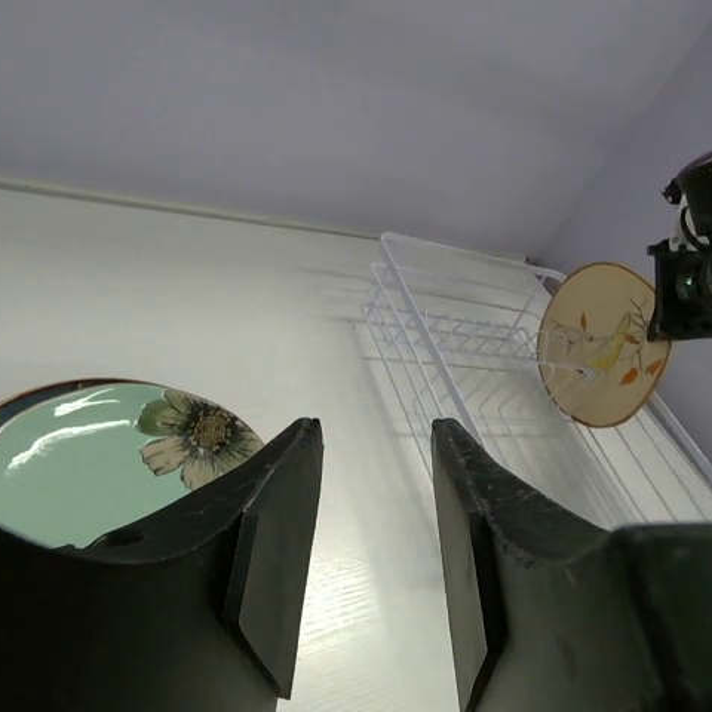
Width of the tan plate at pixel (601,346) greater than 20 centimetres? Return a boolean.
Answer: False
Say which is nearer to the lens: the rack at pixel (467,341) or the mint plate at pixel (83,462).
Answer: The mint plate, it seems.
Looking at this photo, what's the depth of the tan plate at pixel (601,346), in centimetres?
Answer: That's 67.7 centimetres.
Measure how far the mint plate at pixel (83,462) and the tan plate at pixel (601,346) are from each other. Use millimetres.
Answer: They're about 542 millimetres apart.
